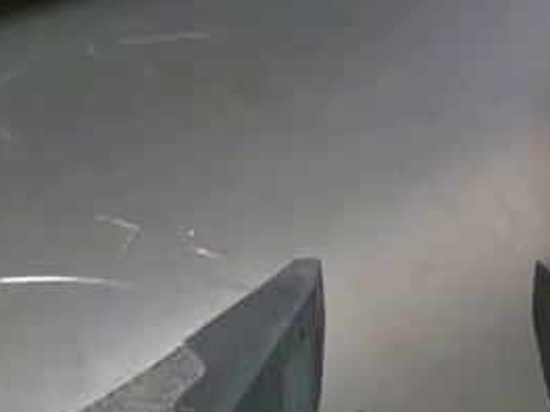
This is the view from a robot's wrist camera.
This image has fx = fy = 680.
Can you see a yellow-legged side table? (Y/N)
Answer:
N
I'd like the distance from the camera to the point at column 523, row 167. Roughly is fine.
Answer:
31 cm
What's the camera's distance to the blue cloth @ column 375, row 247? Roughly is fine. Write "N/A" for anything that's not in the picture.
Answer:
N/A
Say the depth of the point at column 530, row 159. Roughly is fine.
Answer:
32 cm
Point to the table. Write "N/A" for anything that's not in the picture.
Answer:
column 421, row 356
